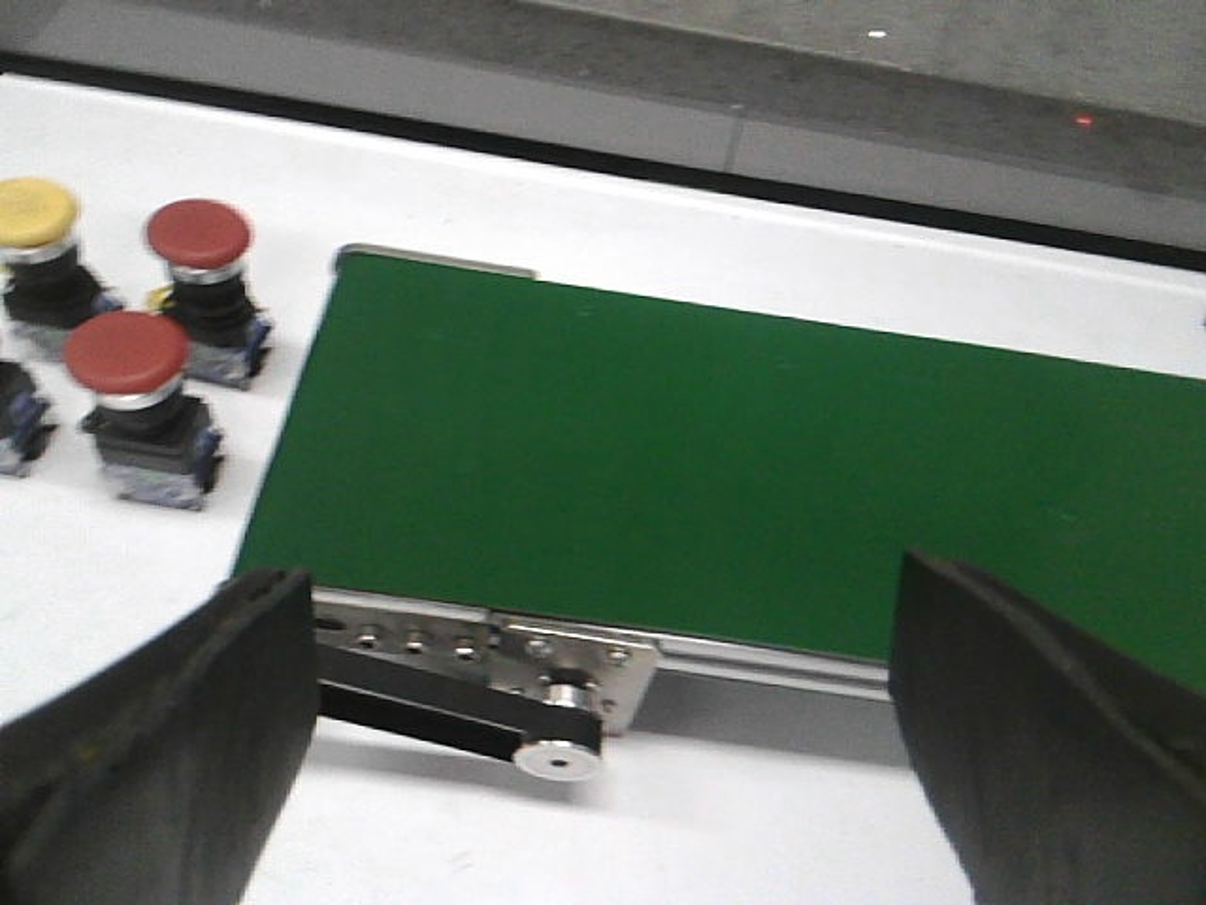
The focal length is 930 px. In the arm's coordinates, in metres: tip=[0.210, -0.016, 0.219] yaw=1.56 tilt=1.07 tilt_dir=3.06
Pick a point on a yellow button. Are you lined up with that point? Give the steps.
Yellow button: at (40, 212)
Going straight down, the gripper lands: below the image
Offset right in the image ~ -0.190 m
Offset up in the image ~ 0.230 m
Image right, in the arm's axes = (cos(yaw), sin(yaw)) = (cos(1.56), sin(1.56)) = (0.011, 1.000)
Image up, in the arm's axes = (-sin(yaw), cos(yaw)) = (-1.000, 0.011)
Move = offset right * image right + offset up * image up = -0.190 * (0.011, 1.000) + 0.230 * (-1.000, 0.011) = (-0.232, -0.187) m
Target = tip + move = (0.210, -0.016) + (-0.232, -0.187) = (-0.022, -0.203) m
Length of the move = sqrt((-0.232)**2 + (-0.187)**2) = 0.298 m
Lined up (within 0.02 m)? 0.298 >= 0.02, so no
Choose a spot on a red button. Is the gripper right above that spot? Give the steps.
Red button: at (202, 234)
Going straight down, the gripper lands: below the image
Offset right in the image ~ -0.132 m
Offset up in the image ~ 0.230 m
Image right, in the arm's axes = (cos(yaw), sin(yaw)) = (cos(1.56), sin(1.56)) = (0.011, 1.000)
Image up, in the arm's axes = (-sin(yaw), cos(yaw)) = (-1.000, 0.011)
Move = offset right * image right + offset up * image up = -0.132 * (0.011, 1.000) + 0.230 * (-1.000, 0.011) = (-0.231, -0.129) m
Target = tip + move = (0.210, -0.016) + (-0.231, -0.129) = (-0.021, -0.145) m
Length of the move = sqrt((-0.231)**2 + (-0.129)**2) = 0.265 m
Lined up (within 0.02 m)? 0.265 >= 0.02, so no
